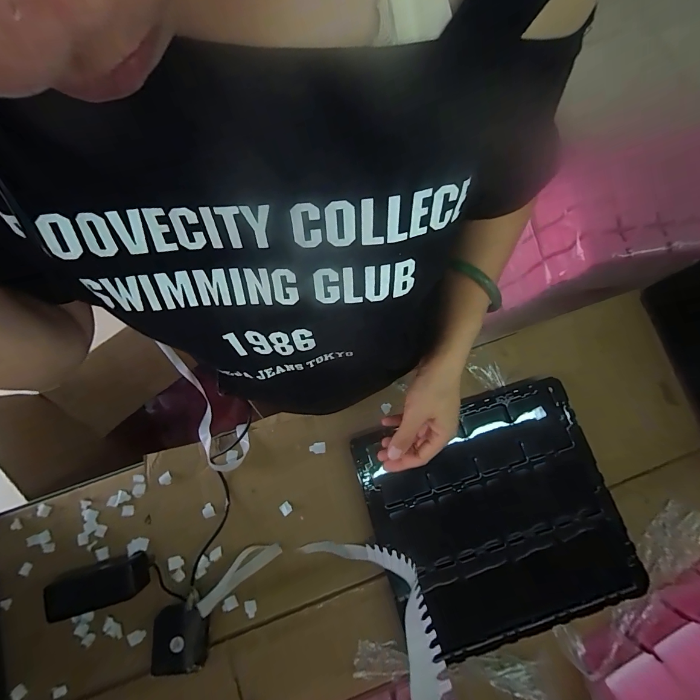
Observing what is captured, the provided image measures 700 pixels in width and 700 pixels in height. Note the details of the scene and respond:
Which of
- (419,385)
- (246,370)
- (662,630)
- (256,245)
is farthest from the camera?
(662,630)

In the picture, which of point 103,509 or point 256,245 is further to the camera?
point 103,509

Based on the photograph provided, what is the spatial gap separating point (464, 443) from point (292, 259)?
18.73 inches

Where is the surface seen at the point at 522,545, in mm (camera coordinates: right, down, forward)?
(262, 298, 538)

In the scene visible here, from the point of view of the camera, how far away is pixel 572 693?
1.630 ft

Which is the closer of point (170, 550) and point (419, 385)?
point (419, 385)

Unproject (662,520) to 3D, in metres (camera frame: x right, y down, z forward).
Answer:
(0.515, 0.281, 0.583)

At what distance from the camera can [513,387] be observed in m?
0.626

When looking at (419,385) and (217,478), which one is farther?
(217,478)

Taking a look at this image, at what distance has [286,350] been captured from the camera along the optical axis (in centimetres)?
28.1

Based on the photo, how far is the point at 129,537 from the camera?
22.91 inches

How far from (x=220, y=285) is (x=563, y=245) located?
91.3 centimetres

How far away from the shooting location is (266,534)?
58.4 cm

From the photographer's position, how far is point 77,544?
22.51 inches

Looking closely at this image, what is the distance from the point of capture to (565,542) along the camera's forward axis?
530mm

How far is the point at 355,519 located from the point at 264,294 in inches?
19.02

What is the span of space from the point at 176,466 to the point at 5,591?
0.301 m

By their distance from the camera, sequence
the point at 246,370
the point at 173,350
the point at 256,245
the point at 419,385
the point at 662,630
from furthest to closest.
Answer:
1. the point at 173,350
2. the point at 662,630
3. the point at 419,385
4. the point at 246,370
5. the point at 256,245

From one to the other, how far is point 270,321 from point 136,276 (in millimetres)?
85

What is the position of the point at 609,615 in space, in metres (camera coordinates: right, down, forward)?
(0.394, 0.403, 0.536)

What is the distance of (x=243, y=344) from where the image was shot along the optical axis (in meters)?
0.271

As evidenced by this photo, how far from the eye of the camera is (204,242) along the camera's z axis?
214mm

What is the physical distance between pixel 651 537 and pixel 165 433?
4.202ft
